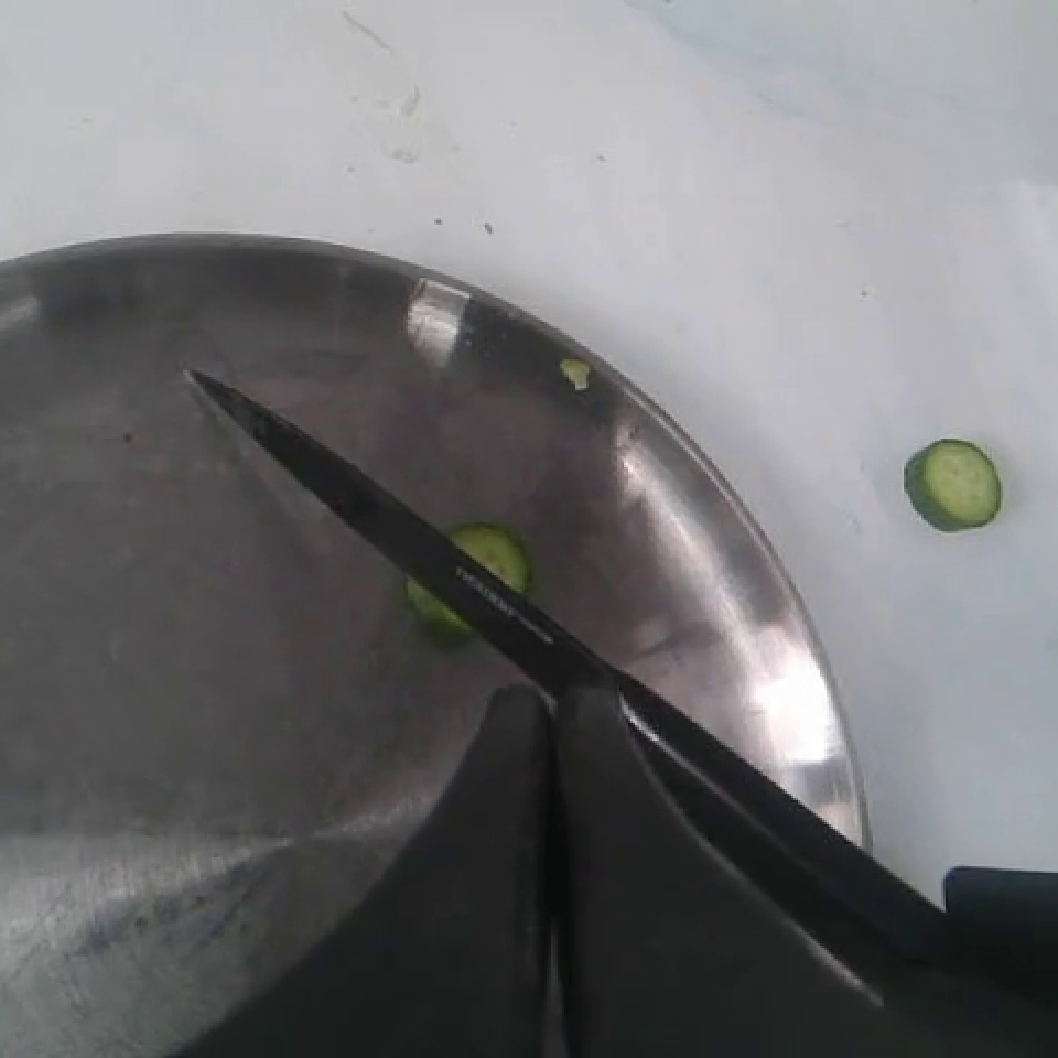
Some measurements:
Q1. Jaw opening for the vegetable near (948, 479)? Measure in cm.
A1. About 2.6 centimetres.

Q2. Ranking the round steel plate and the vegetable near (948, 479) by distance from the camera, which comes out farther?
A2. The vegetable, by depth.

